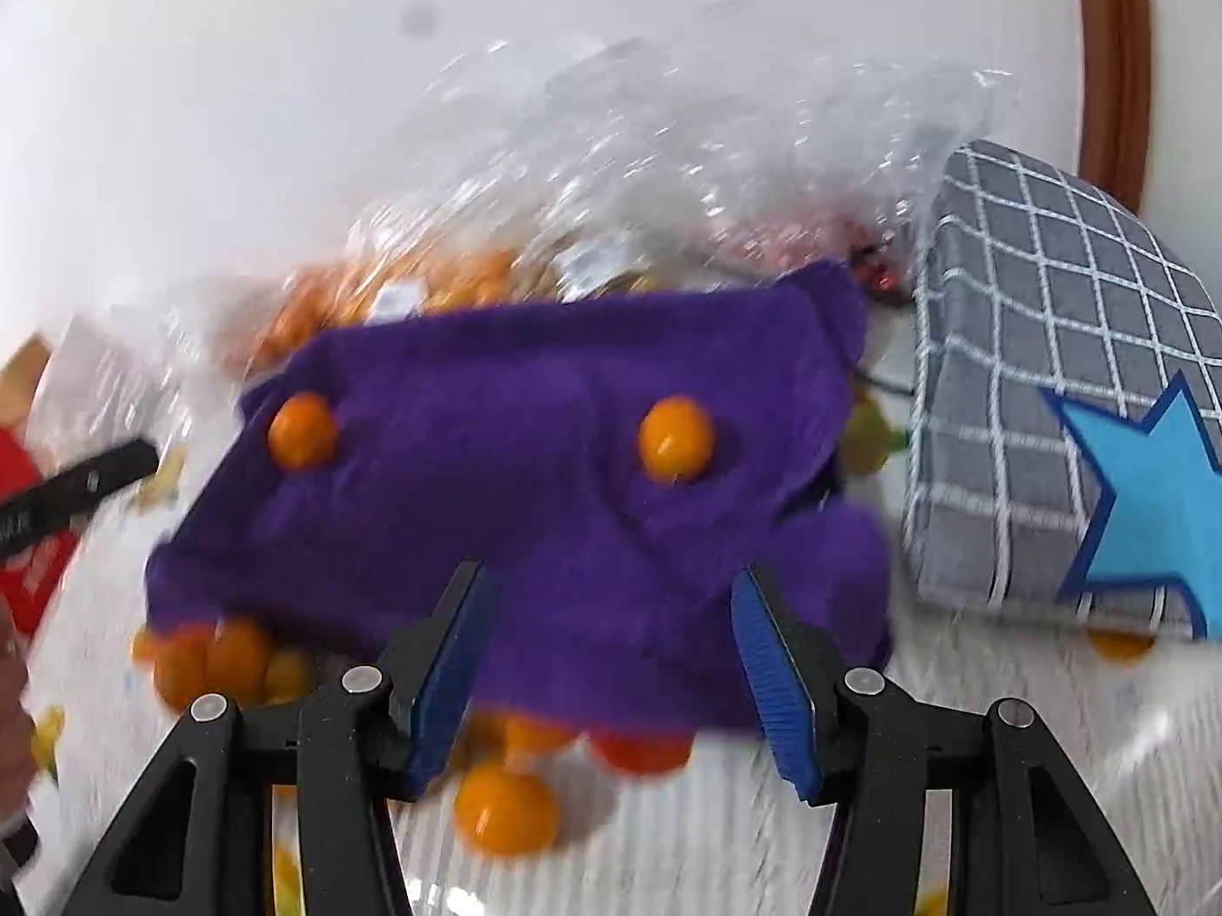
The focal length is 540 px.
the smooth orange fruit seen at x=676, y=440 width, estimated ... 0.033 m.
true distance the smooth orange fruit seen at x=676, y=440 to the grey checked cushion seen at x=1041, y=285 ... 0.230 m.
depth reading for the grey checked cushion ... 0.222 m.
